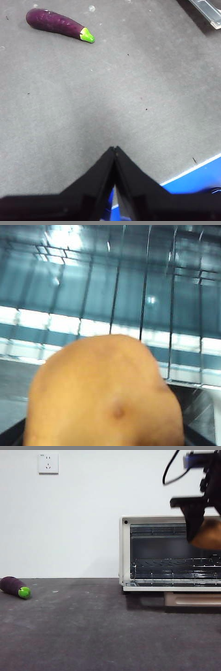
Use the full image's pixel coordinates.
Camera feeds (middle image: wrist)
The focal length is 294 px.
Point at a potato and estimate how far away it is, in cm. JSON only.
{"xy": [104, 432], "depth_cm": 8.1}
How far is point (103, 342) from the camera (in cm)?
9.9
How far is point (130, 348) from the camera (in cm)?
9.9
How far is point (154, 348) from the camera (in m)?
0.267
